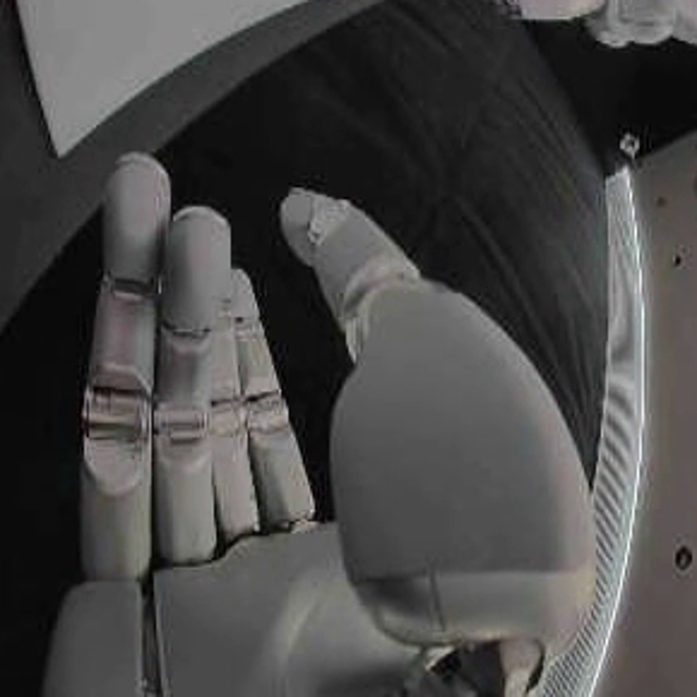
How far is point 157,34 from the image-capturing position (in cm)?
12.1

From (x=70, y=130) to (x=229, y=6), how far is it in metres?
0.12

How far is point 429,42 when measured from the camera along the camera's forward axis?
1.04 meters

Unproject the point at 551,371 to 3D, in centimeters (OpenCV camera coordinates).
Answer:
(77.8, 7.1, 111.0)

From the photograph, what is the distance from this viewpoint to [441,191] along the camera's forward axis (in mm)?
896

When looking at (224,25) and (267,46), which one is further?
(267,46)

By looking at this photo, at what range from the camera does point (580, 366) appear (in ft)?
4.17

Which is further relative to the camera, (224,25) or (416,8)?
(416,8)

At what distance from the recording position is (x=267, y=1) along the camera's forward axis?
18.0 cm

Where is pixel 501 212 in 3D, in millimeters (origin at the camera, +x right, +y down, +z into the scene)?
(565, -393, 1083)

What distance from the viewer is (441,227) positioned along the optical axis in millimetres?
875

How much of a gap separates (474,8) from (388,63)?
121.4cm

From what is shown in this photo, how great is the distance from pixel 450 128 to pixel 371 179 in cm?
46.9

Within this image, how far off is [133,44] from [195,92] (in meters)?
0.12

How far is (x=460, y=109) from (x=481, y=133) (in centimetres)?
12.5

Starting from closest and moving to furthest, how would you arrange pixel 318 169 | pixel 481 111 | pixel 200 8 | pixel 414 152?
pixel 200 8 → pixel 318 169 → pixel 414 152 → pixel 481 111

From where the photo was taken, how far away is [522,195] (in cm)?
120.9

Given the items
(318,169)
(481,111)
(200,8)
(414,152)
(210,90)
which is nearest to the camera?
(200,8)

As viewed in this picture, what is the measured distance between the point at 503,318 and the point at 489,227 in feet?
0.84

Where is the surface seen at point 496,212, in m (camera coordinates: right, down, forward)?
(0.536, -0.385, 1.063)

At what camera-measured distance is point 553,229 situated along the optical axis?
4.375 ft

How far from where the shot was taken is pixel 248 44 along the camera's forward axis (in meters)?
0.23

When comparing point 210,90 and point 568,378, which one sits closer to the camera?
point 210,90
